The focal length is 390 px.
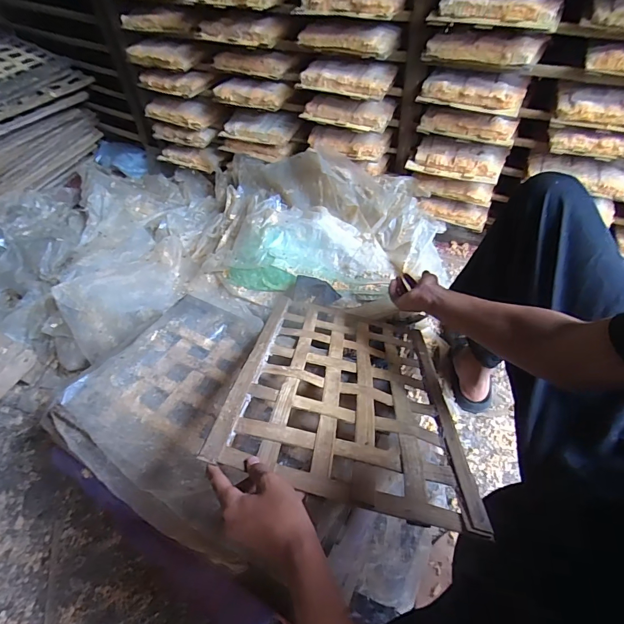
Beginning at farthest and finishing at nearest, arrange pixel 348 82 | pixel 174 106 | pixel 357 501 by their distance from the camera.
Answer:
pixel 174 106 → pixel 348 82 → pixel 357 501

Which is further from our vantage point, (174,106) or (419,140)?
(174,106)

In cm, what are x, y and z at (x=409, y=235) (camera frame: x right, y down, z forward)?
(26.1, -20.6, 103.8)

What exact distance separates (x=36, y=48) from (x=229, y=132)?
724 millimetres

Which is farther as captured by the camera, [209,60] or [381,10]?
[209,60]

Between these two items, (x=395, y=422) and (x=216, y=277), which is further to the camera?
(x=216, y=277)

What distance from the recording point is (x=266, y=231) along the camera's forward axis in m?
1.029

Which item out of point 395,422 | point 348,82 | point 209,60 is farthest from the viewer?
point 209,60

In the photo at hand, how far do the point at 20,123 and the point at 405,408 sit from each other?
142.7 centimetres

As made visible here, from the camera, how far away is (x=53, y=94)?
1.243 metres

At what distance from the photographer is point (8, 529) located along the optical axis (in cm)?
77.6

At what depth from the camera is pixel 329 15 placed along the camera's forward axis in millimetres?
829

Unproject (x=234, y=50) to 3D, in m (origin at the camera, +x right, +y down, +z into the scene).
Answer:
(-0.194, -0.660, 0.976)

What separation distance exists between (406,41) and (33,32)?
50.02 inches

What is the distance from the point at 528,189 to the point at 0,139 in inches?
57.22

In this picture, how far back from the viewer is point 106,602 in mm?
698

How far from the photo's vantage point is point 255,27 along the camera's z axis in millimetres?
902

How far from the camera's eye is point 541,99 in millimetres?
854

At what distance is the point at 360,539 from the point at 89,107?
1.659 meters

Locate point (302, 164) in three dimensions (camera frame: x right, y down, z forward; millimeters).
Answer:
(-26, -425, 1116)

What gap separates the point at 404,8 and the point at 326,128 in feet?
1.073

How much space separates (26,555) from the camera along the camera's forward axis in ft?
2.446

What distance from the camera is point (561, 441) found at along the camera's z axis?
0.463 m
